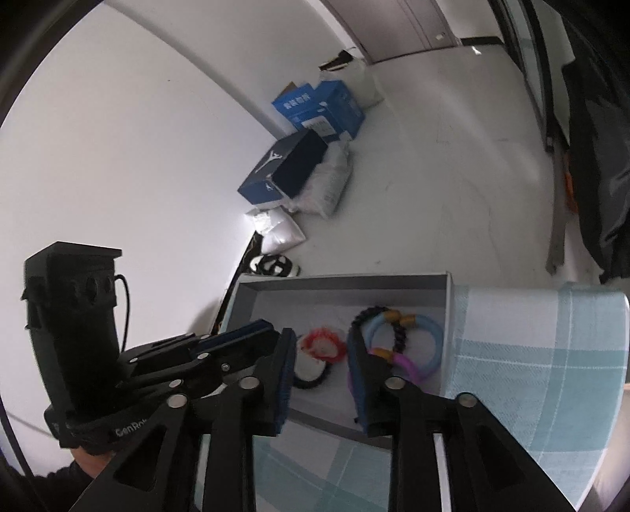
Query: What is the depth value of point <172, 300>? A rough figure will do.
Result: 823 mm from the camera.
Query: does the camera sit more than 2000 mm from point <263, 227>
Result: No
Query: Need the closer of point <176, 97> and the gray box near <346, 284> to the camera. Answer 'none' if you can't see it.
Result: Pretty sure it's the gray box near <346, 284>.
